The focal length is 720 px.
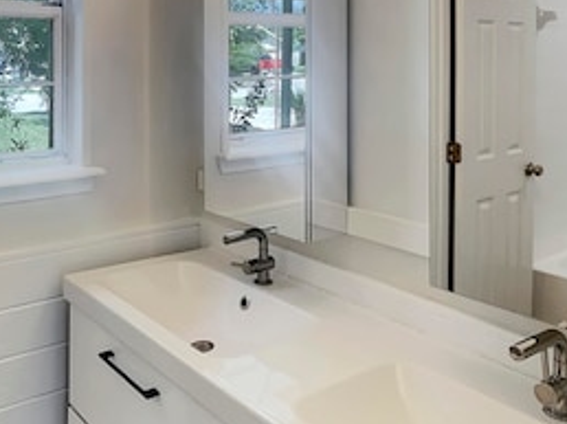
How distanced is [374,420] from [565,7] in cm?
81

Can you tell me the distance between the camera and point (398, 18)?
1.64 metres

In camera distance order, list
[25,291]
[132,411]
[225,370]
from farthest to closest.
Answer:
[25,291] → [132,411] → [225,370]

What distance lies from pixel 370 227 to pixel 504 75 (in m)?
0.49

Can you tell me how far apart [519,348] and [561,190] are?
301 millimetres

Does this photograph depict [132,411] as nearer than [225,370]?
No

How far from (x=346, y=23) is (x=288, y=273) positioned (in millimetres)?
701

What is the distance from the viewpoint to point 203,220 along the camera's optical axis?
2.35 metres

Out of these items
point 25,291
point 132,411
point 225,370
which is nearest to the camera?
point 225,370

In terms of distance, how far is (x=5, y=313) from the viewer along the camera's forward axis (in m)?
1.89

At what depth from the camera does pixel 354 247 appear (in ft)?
6.03

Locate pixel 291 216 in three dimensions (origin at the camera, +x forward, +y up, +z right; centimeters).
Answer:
(195, -1, 1)

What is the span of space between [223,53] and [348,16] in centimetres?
47

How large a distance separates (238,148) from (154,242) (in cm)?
41

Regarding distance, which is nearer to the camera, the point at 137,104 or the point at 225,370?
the point at 225,370

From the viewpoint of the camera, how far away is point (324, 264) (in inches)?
75.8

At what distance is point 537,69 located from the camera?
1.37 meters

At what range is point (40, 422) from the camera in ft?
6.47

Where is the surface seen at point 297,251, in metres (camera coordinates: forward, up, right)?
(2.02, -0.11, 0.03)

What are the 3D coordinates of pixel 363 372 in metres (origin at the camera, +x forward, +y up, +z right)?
(1.43, -0.32, 0.15)

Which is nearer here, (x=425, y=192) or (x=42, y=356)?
(x=425, y=192)

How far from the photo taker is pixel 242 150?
2.10 meters

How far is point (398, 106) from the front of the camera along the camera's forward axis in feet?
5.46
